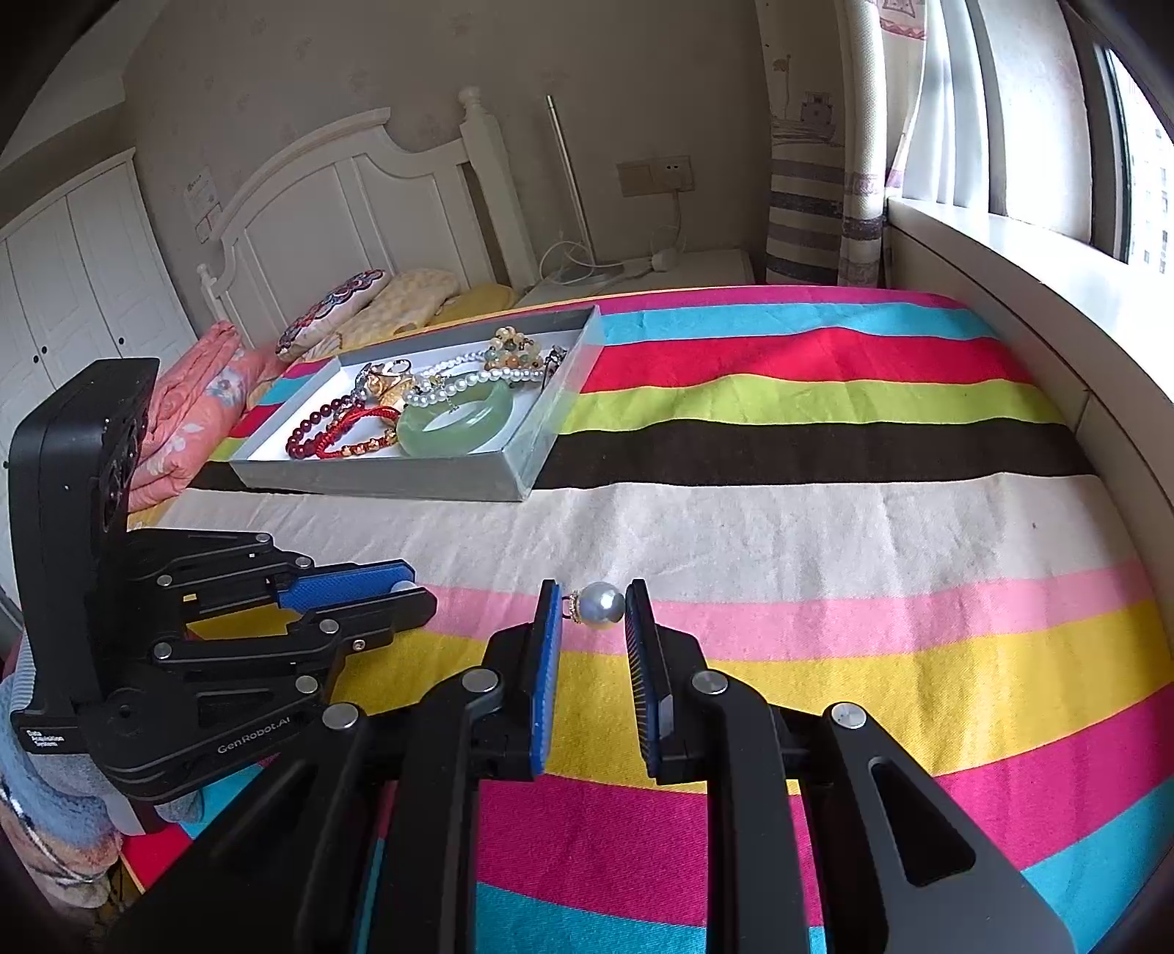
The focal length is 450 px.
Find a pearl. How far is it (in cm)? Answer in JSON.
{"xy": [596, 604], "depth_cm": 12.1}
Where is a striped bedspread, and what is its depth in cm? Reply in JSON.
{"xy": [837, 485], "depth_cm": 17.7}
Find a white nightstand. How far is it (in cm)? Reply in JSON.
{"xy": [723, 266], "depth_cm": 83.7}
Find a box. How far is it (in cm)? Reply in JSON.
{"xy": [503, 468], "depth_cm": 20.0}
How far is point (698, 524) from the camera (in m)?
0.181
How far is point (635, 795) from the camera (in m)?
0.109
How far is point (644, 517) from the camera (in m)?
0.189
